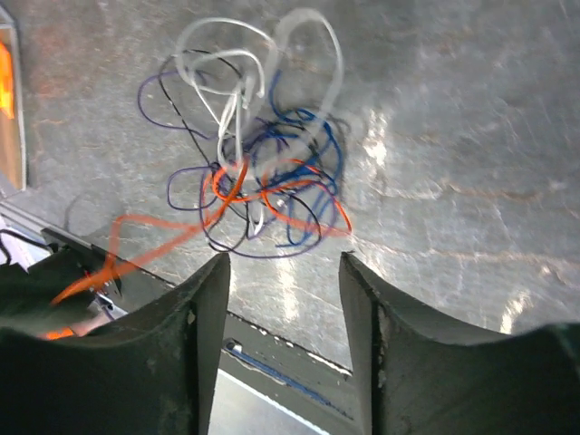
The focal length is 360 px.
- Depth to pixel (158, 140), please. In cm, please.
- 29.9 centimetres
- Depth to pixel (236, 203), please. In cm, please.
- 28.1 centimetres
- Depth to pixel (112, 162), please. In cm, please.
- 35.9 centimetres
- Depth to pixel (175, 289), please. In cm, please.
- 10.4 centimetres
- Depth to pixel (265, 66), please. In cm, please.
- 20.6 centimetres
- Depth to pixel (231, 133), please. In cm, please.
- 24.8 centimetres
